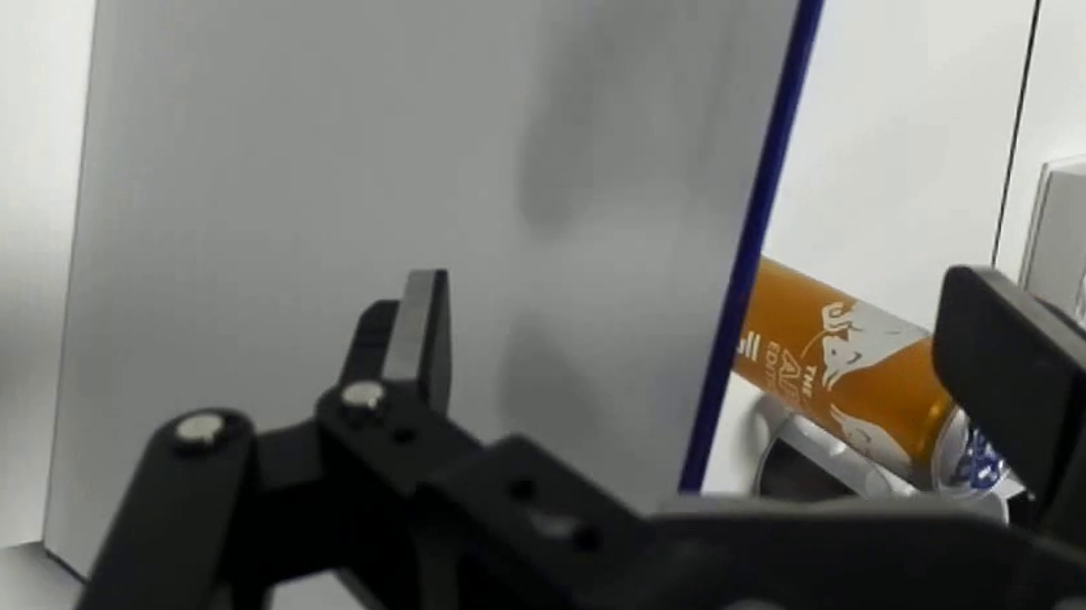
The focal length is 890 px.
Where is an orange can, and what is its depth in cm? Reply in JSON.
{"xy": [835, 357], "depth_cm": 35.9}
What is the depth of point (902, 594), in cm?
7.9
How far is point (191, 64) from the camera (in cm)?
25.0
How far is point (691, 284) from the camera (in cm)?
15.9
